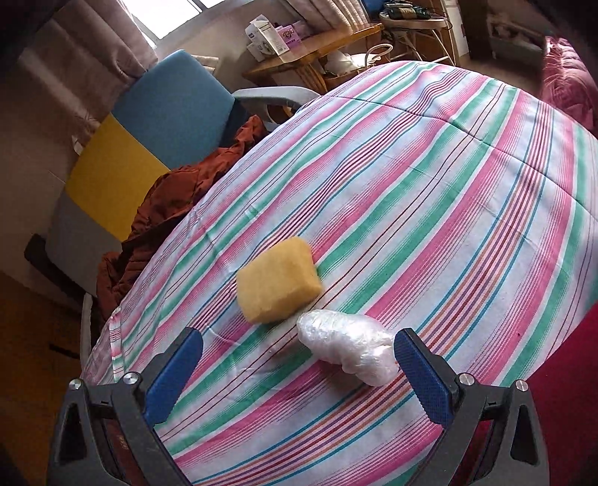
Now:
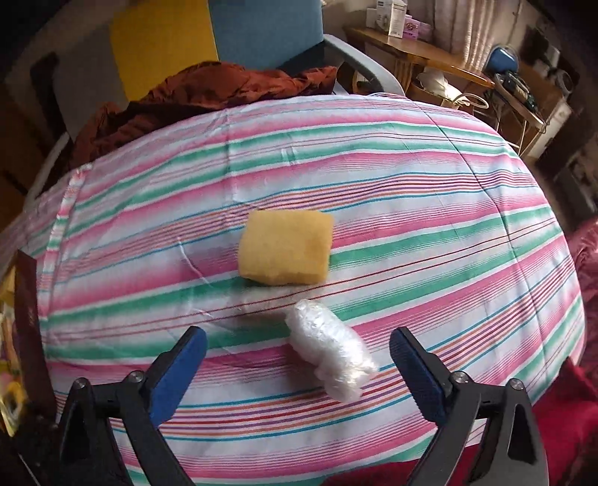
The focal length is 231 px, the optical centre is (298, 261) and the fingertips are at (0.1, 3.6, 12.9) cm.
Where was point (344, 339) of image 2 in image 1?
[345, 326]
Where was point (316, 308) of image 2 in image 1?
[312, 314]
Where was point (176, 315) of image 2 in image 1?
[228, 382]
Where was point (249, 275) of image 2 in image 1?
[256, 320]
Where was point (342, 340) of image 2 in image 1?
[343, 328]
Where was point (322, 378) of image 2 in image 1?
[349, 371]
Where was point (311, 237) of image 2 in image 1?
[285, 263]
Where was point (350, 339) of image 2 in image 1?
[352, 323]
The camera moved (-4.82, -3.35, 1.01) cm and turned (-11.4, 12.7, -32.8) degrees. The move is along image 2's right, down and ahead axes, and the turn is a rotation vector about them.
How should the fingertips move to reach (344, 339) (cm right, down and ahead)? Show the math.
Same point in image 1: (345, 326)
Lens distortion: small
Corrected for the turn = (345, 326) rotated by (11.4, -12.7, 32.8) degrees = (267, 281)
Shift in x = 267 - 344 = -77 px
Pixels from centre = 267 - 298 = -31 px
Depth = (focal length * move right - pixels from centre * move ahead) / shift = (231 * (-4.82) - (-31) * 1.01) / (-77) = (-1113.42 - (-31.31)) / (-77) = -1082.11 / (-77) = 14.1 cm
Right of the camera: about 3.0 cm
Down from the camera: about 5.0 cm
Offset = (right, down, depth) - fingertips = (3.0, 5.0, 14.1) - (0.1, 3.6, 12.9) = (2.9, 1.4, 1.2) cm
Would closing now pinch that exact spot? maybe
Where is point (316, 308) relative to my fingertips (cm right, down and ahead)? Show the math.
Same point in image 1: (312, 314)
Lens distortion: small
Corrected for the turn = (312, 314) rotated by (11.4, -12.7, 32.8) degrees = (245, 255)
Shift in x = 245 - 316 = -71 px
Pixels from centre = 245 - 298 = -53 px
Depth = (focal length * move right - pixels from centre * move ahead) / shift = (231 * (-4.82) - (-53) * 1.01) / (-71) = (-1113.42 - (-53.53)) / (-71) = -1059.89 / (-71) = 14.9 cm
Right of the camera = (x - centre x) * depth / focal length = (316 - 298) * 14.9 / 231 = 1.2 cm
Down from the camera = (y - centre y) * depth / focal length = (308 - 261) * 14.9 / 231 = 3.0 cm
Offset = (right, down, depth) - fingertips = (1.2, 3.0, 14.9) - (0.1, 3.6, 12.9) = (1.1, -0.6, 2.0) cm
Would closing now pinch that exact spot? no
